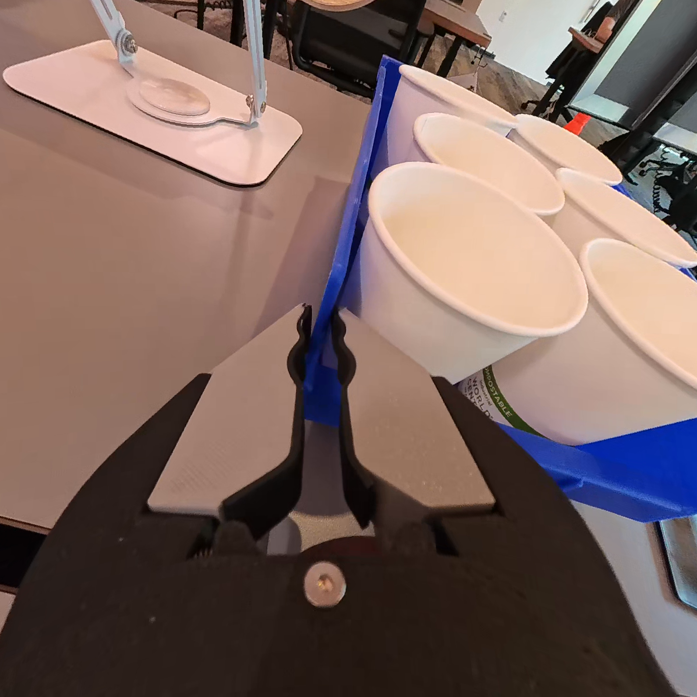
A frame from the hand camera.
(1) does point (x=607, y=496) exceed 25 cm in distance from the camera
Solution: No
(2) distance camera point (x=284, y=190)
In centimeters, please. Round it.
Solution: 31
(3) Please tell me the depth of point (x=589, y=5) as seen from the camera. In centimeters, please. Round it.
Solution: 487
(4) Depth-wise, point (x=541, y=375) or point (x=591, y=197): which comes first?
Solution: point (x=541, y=375)
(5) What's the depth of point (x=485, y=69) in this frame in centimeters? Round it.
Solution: 484
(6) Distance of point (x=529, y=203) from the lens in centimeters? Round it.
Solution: 19
